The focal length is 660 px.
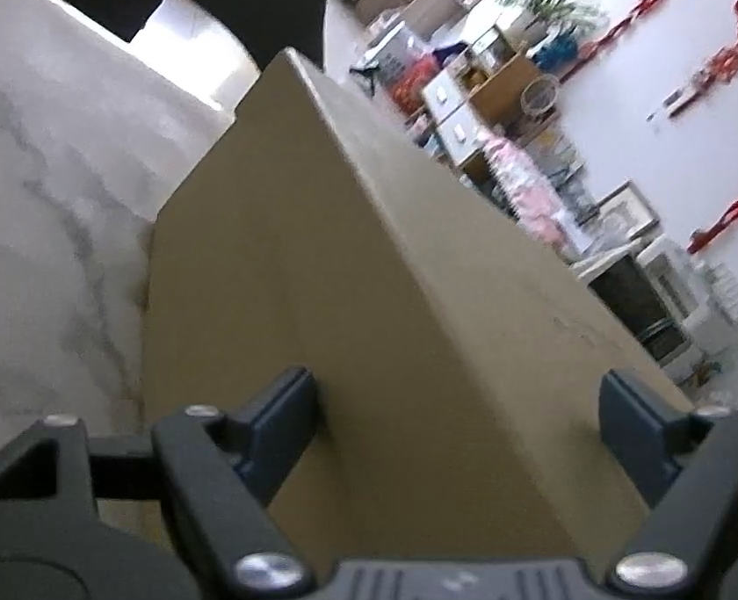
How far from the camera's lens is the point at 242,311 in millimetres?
201

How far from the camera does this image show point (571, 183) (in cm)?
288.1

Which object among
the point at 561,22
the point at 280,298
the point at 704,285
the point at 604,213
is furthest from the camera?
the point at 561,22

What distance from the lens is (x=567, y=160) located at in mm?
2949

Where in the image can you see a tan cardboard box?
(386, 317)

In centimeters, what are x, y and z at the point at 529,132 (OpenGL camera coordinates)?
(80.4, 84.7, -316.7)

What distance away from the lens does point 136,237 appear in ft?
0.989

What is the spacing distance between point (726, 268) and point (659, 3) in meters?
1.553

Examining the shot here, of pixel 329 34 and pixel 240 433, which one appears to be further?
pixel 329 34

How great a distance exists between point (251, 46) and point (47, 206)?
83.3cm

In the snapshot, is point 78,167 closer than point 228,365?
No

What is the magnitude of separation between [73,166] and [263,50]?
0.793m

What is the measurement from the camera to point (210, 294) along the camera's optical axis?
224mm

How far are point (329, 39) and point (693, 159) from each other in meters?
2.083

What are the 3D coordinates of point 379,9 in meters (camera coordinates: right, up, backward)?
(0.038, 2.022, -4.268)

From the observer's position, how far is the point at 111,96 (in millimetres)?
349

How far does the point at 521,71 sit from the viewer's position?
3.103m

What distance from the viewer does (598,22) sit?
10.112ft
